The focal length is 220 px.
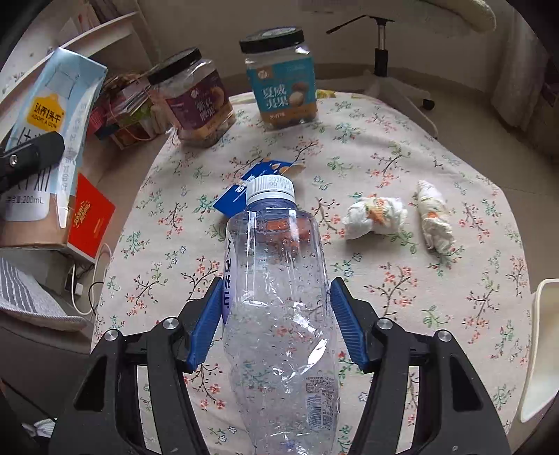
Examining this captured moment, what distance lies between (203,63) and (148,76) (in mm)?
89

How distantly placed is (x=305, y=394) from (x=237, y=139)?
340 millimetres

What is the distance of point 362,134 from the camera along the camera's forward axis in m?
0.28

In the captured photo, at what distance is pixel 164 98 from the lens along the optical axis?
25.2cm

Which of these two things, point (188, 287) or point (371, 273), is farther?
point (188, 287)

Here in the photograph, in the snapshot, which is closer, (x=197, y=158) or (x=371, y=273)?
(x=371, y=273)

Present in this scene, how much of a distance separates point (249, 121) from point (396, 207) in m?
0.29

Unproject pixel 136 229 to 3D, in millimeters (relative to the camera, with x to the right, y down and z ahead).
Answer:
(-219, 1, 278)

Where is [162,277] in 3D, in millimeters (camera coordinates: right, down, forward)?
(-144, 60, 233)

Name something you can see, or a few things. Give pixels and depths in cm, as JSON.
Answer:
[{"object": "bottle", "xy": [280, 301], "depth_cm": 9.8}]

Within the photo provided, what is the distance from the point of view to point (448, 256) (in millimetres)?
182

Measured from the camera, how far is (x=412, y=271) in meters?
0.18

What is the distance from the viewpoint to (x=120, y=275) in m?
0.24

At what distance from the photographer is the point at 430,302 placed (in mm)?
165

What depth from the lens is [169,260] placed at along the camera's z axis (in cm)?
24.3

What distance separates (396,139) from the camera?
0.27 metres

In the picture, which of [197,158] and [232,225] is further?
[197,158]

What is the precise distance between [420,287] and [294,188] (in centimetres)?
18.4
